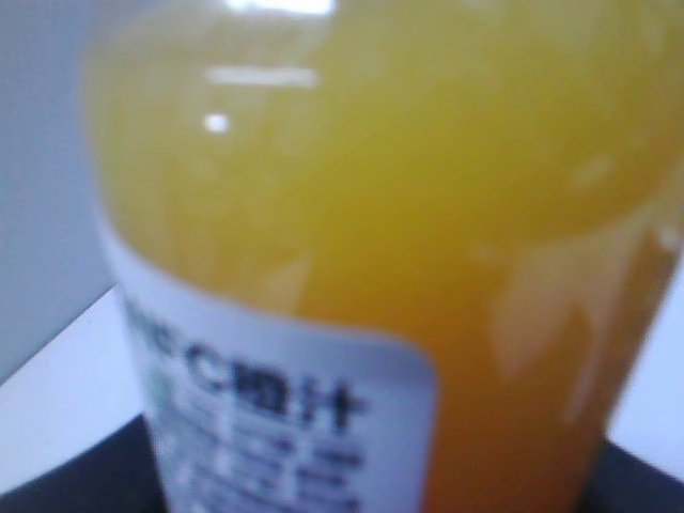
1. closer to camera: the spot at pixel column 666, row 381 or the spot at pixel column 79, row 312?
spot at pixel column 666, row 381
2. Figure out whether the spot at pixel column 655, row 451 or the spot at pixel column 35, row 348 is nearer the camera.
spot at pixel column 655, row 451
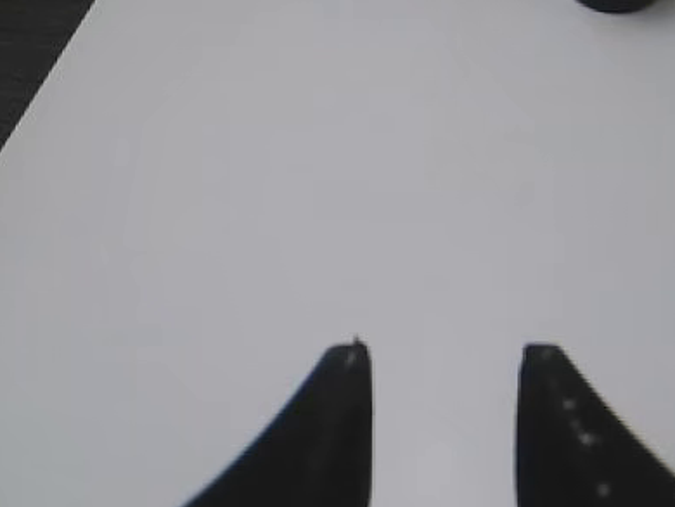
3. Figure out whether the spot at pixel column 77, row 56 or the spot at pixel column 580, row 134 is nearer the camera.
spot at pixel column 580, row 134
